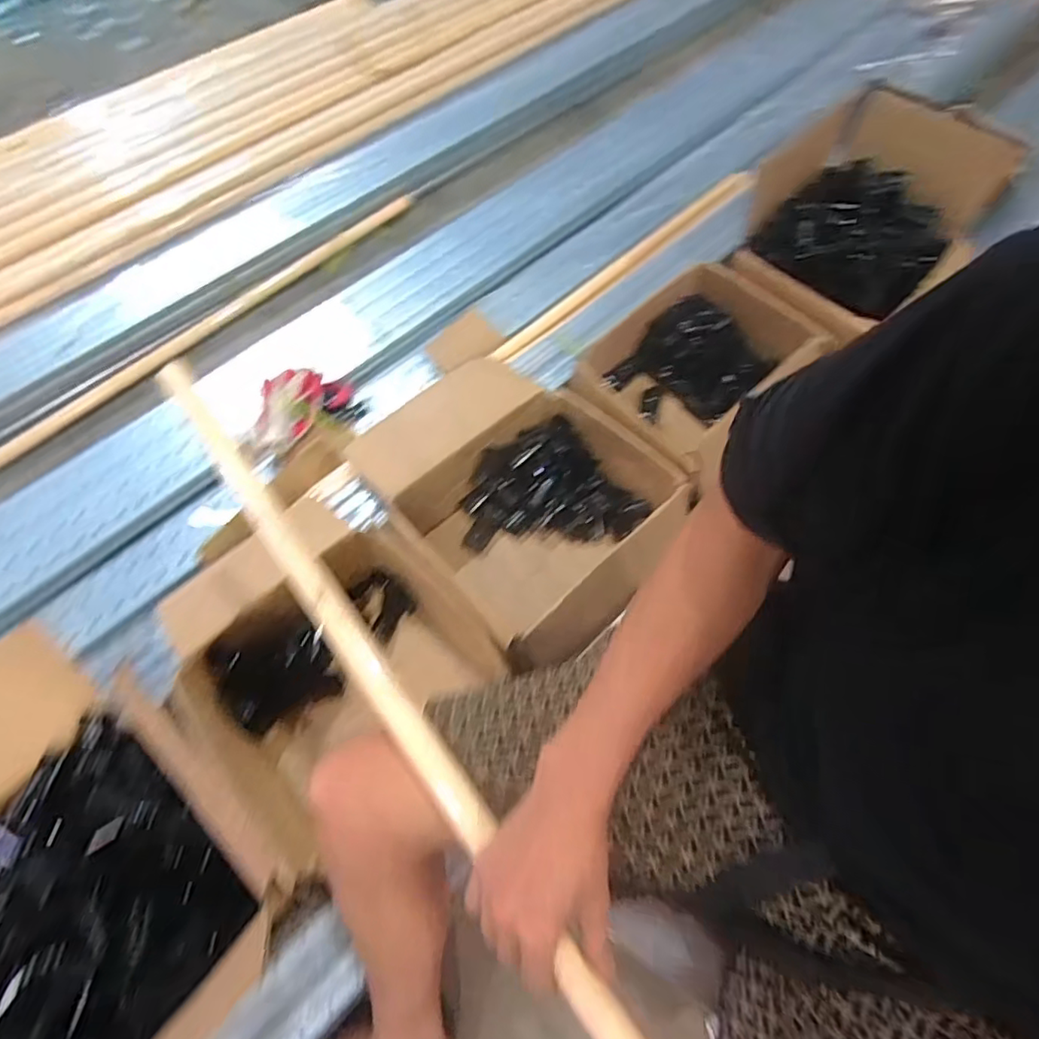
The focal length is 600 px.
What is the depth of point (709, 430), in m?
0.925
